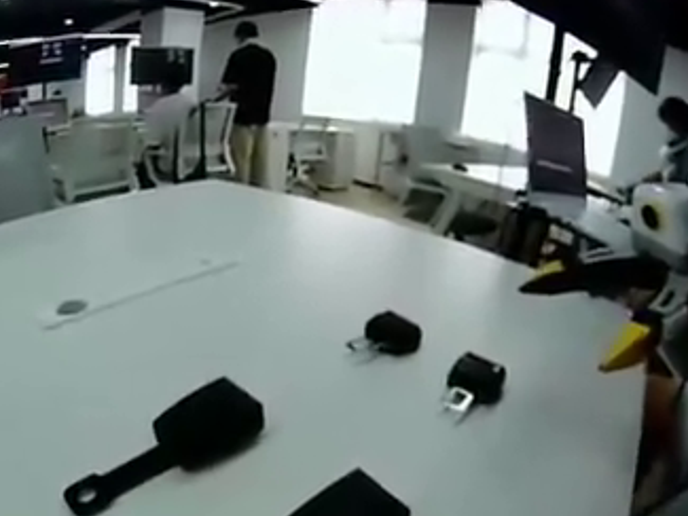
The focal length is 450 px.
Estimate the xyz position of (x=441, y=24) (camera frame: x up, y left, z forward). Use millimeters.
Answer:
(2556, -1077, 4310)

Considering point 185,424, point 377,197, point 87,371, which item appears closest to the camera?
point 185,424

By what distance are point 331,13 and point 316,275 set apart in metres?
5.370

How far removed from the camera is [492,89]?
418.9 centimetres

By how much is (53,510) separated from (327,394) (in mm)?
234

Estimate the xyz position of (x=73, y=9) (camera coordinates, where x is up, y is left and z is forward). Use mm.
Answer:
(3742, 3583, 4780)

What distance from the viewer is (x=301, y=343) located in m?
0.435

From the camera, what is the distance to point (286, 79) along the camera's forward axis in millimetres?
5538

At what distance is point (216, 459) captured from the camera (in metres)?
0.274

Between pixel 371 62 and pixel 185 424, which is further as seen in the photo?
pixel 371 62

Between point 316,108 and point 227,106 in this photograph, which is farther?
point 316,108

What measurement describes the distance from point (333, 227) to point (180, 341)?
0.482 metres

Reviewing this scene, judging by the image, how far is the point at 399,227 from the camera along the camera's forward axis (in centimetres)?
91.0

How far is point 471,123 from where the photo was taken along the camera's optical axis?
435.6cm

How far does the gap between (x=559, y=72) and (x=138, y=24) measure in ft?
21.336

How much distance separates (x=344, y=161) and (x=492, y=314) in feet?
14.210

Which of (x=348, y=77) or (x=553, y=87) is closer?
(x=553, y=87)

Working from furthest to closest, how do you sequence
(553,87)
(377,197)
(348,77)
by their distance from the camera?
(348,77) → (377,197) → (553,87)

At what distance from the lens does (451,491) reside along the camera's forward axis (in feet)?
0.895

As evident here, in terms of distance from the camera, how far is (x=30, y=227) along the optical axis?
733mm

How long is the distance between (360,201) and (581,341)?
149.39 inches

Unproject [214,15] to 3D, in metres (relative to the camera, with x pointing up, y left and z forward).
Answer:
(3.664, 1.755, 5.748)

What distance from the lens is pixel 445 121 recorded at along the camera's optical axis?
450.4cm
